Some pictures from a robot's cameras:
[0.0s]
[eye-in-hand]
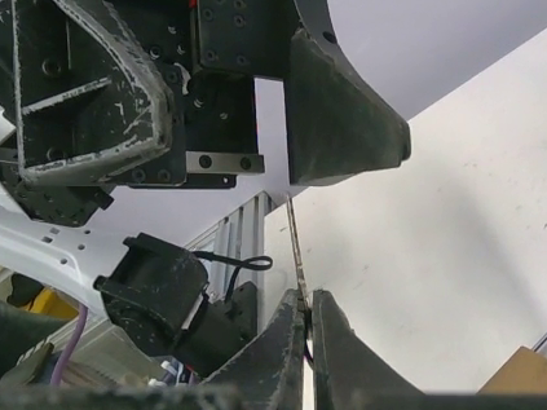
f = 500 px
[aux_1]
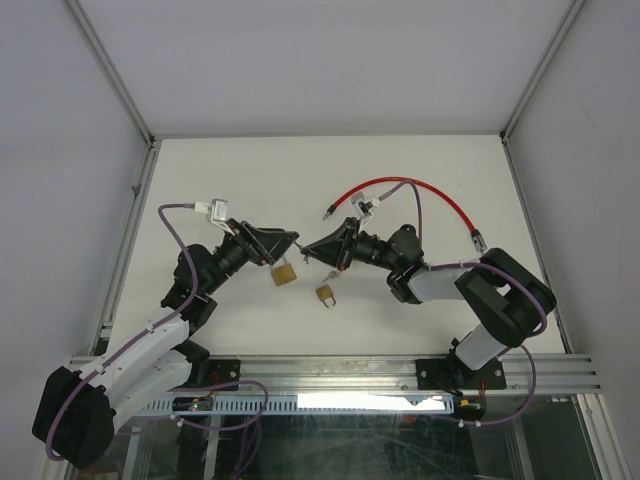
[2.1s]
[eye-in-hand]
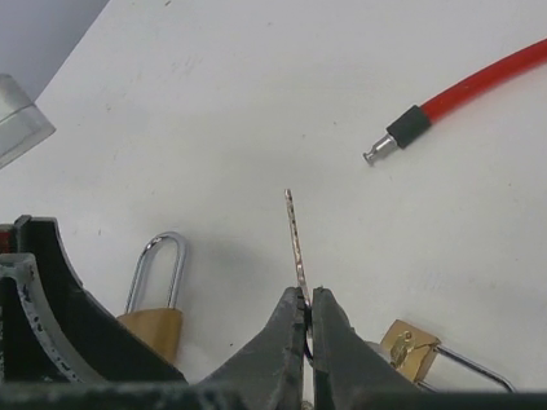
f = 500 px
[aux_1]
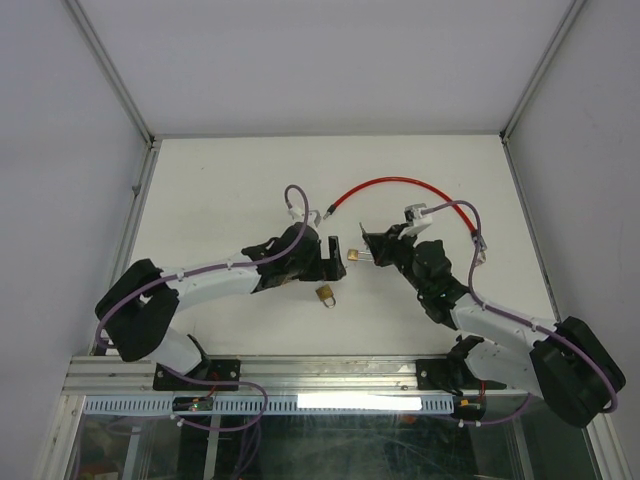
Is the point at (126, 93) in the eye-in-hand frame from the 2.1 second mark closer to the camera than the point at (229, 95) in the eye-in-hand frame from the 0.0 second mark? No.
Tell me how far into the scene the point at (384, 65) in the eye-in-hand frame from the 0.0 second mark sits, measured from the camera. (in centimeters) 66.5
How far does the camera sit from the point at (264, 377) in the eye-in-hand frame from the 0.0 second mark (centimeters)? 8.2
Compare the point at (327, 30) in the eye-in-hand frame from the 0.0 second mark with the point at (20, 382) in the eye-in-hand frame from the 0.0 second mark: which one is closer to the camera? point at (327, 30) in the eye-in-hand frame from the 0.0 second mark
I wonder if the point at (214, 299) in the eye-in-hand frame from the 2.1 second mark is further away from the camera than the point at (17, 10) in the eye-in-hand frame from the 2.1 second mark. No.
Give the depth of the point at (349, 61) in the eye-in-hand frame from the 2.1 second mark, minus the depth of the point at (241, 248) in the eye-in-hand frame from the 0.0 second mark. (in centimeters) -25.2
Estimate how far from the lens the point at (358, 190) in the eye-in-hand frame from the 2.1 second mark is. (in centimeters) 34.0
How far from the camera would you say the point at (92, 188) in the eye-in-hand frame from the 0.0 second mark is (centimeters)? 32.0
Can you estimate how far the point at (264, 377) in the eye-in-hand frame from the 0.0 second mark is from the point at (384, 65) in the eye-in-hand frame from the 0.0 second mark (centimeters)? 63.8
